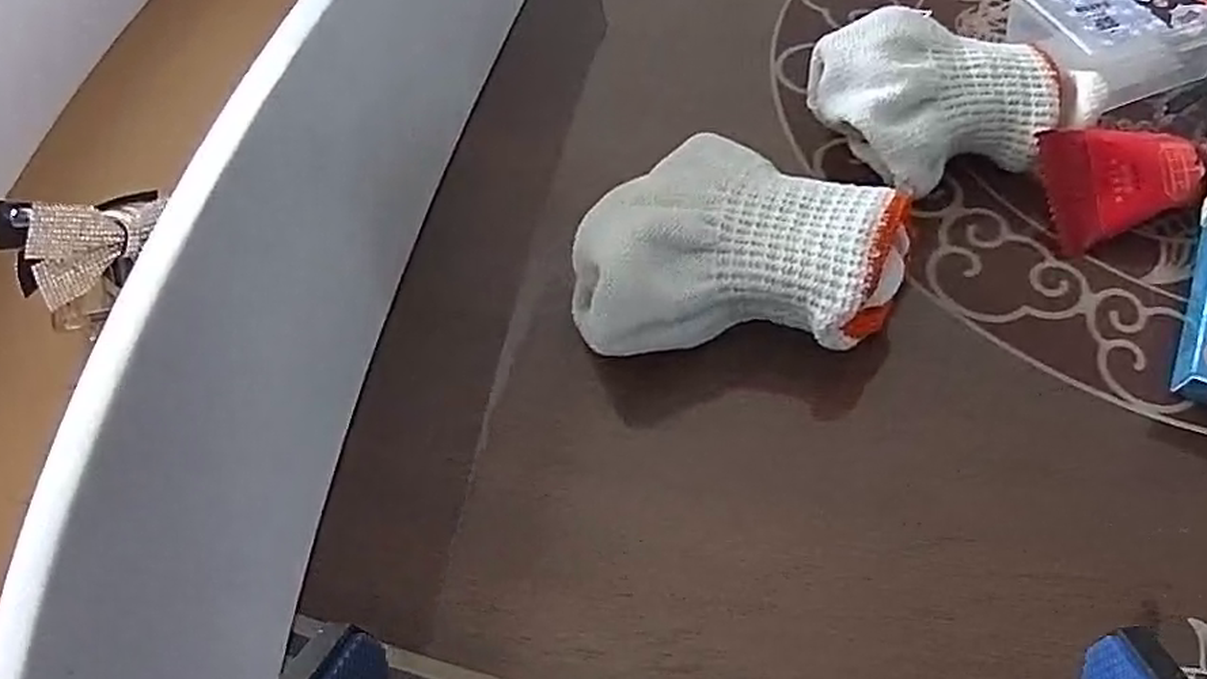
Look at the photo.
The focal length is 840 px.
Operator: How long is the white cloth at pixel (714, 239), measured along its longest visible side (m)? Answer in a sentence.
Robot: Judging from the image, the white cloth at pixel (714, 239) is about 0.096m long.
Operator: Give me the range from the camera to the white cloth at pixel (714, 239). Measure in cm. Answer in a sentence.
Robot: The camera is separated from the white cloth at pixel (714, 239) by 23.7cm.
